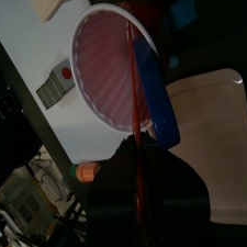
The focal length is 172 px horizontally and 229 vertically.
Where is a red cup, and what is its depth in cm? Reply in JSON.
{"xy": [102, 70], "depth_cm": 21.5}
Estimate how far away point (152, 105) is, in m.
0.108
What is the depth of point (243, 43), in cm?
19.8
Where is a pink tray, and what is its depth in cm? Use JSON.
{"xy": [224, 147], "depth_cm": 26.4}
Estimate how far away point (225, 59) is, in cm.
21.3
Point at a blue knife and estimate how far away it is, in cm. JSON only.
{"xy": [154, 92], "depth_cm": 11.2}
